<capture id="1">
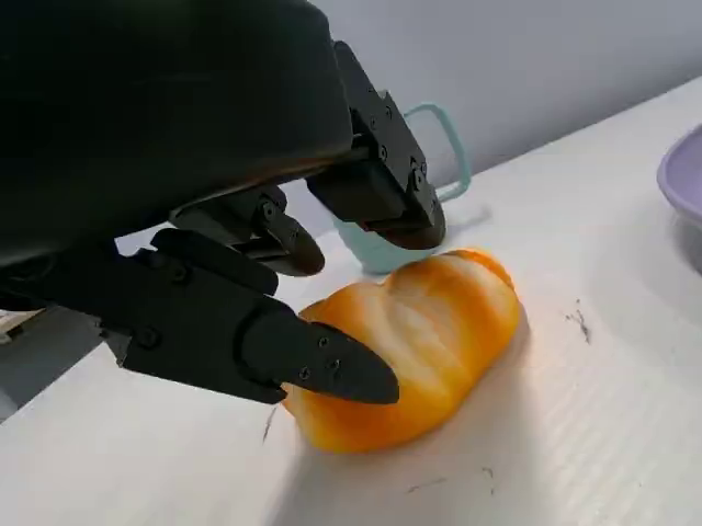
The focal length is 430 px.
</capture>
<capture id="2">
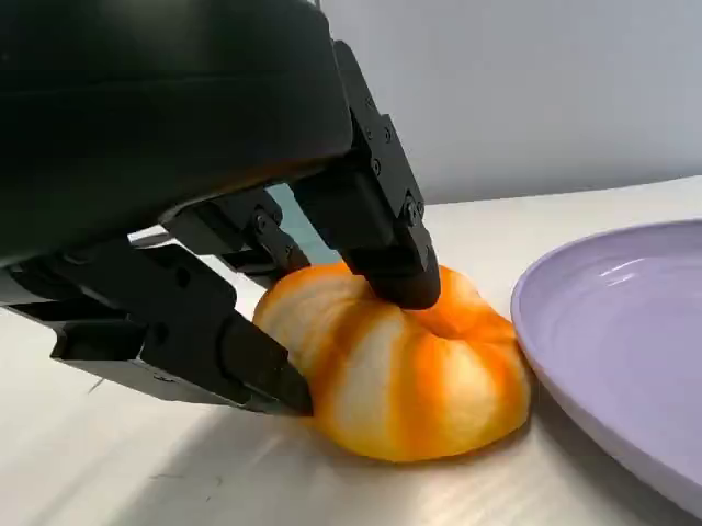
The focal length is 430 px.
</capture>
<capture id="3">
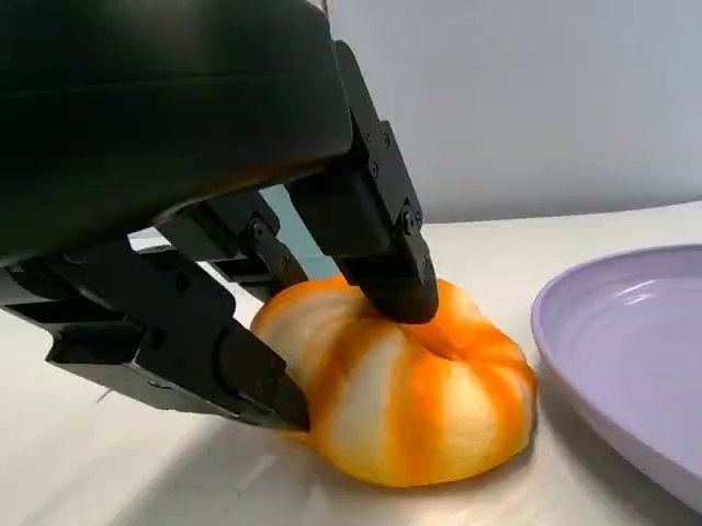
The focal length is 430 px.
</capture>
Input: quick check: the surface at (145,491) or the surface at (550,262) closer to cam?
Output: the surface at (145,491)
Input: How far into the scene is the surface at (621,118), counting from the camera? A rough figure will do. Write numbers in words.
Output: forty-one centimetres
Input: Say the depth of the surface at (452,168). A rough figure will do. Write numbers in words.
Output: forty-seven centimetres
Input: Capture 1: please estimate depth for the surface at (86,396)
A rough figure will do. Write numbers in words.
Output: forty centimetres
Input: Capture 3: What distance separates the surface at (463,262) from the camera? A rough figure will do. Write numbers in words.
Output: thirty-two centimetres
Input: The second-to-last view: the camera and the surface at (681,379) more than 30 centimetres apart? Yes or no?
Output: no
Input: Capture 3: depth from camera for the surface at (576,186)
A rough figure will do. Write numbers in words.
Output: forty-four centimetres
